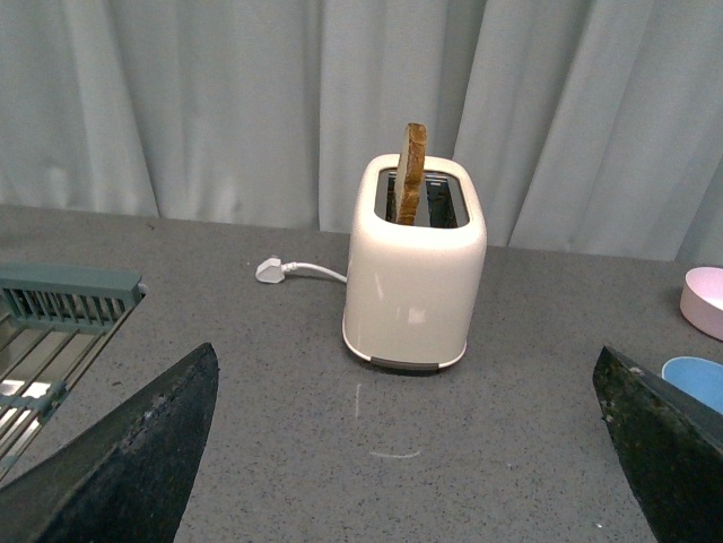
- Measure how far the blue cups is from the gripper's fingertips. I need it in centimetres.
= 42.4
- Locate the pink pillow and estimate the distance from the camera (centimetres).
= Not in the image.
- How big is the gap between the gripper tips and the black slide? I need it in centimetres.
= Not in frame.
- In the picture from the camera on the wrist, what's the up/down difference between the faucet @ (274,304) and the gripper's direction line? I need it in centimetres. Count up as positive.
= Not found.
